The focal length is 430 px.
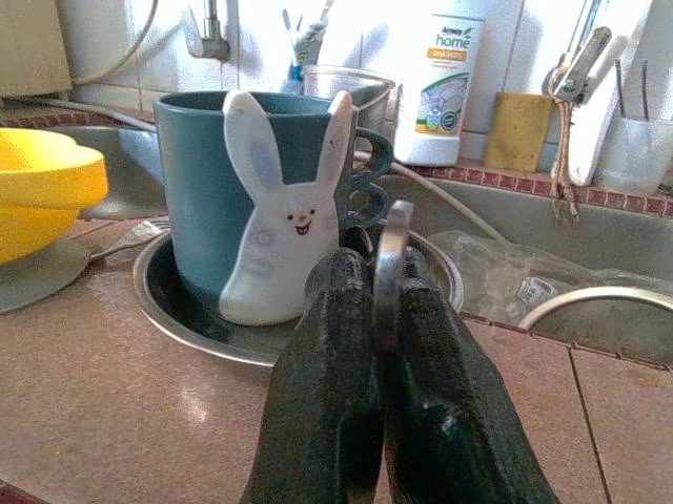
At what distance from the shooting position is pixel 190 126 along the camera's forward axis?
0.471 feet

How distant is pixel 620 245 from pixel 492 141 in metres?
0.188

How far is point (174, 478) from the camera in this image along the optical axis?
0.125 m

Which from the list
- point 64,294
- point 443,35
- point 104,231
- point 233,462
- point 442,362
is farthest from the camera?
point 443,35

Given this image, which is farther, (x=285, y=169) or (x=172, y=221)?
(x=172, y=221)

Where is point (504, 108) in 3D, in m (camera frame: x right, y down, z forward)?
(0.204, -0.167, 0.512)

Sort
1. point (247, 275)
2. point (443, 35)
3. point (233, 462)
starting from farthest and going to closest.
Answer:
point (443, 35)
point (247, 275)
point (233, 462)

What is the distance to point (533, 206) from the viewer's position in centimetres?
48.9

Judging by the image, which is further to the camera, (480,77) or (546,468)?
(480,77)

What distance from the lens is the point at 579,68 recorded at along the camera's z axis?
433 mm

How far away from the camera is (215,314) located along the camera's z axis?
0.598 feet

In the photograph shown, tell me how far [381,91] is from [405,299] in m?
0.466

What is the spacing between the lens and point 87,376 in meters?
0.158

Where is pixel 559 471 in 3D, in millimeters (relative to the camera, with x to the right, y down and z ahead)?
(73, 74, 138)

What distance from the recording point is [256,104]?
13.6cm

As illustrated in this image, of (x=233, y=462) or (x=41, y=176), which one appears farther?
(x=41, y=176)

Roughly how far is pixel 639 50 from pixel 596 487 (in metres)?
0.515

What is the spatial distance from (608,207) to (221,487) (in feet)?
1.627

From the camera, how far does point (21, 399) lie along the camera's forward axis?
147mm

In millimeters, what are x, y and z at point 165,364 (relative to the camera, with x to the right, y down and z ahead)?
(-67, 47, 168)

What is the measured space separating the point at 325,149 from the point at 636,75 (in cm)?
49.7

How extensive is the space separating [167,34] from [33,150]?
19.80 inches

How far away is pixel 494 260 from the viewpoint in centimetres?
46.6
